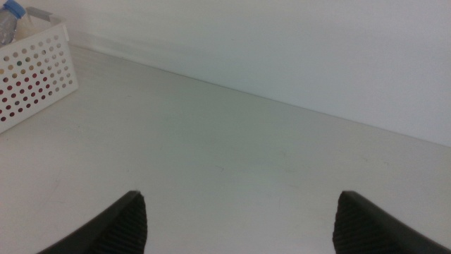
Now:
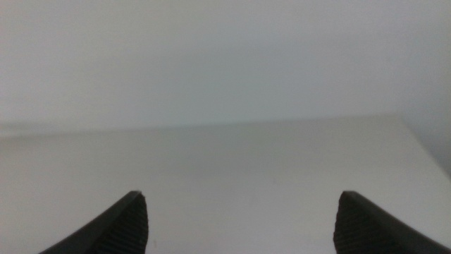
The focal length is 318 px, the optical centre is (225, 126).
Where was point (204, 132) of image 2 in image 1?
[305, 126]
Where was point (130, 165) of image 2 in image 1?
[224, 146]
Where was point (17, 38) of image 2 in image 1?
out of view
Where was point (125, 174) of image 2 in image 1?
[217, 156]
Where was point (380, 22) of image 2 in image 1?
out of view
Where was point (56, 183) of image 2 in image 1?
[152, 143]
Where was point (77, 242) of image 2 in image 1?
on the gripper
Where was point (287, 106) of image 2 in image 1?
[412, 124]
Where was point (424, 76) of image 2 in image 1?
out of view
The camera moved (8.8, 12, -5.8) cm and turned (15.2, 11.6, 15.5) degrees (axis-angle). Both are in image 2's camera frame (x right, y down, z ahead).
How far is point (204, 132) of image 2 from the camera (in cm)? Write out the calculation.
Match in image 1: (305, 126)
Lens distortion: small
Corrected for the turn = (305, 126) rotated by (-15.2, -11.6, -15.5) degrees = (249, 197)
Disparity in y = 197 - 132 = 65 px
Pixels from centre = 197 - 126 = 71 px
Depth = (focal length * move down - pixels from centre * move ahead) / disparity = (318 * 12 - 71 * (-5.8)) / 65 = (3816 - (-411.8)) / 65 = 4227.8 / 65 = 65.0 cm
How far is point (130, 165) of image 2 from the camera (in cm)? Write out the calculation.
Match in image 1: (224, 146)
Lens distortion: small
Corrected for the turn = (224, 146) rotated by (-15.2, -11.6, -15.5) degrees = (175, 243)
Disparity in y = 243 - 165 = 78 px
Pixels from centre = 243 - 126 = 117 px
Depth = (focal length * move down - pixels from centre * move ahead) / disparity = (318 * 12 - 117 * (-5.8)) / 78 = (3816 - (-678.6)) / 78 = 4494.6 / 78 = 57.6 cm
